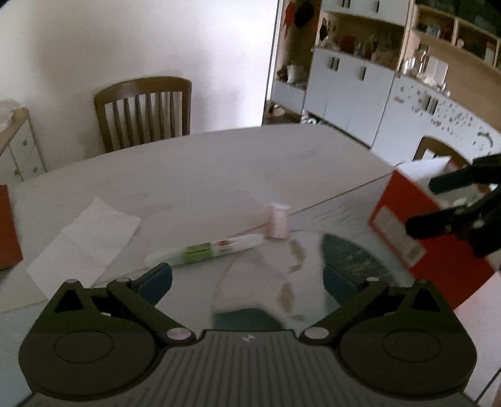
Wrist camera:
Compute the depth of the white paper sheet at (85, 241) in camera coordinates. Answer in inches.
10.1 inches
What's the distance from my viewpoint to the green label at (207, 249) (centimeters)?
26.0 centimeters
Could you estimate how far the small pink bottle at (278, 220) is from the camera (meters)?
0.295 meters
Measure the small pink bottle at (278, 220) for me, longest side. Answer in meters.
0.047 meters
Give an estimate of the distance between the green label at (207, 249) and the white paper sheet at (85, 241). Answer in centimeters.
17.2 centimeters
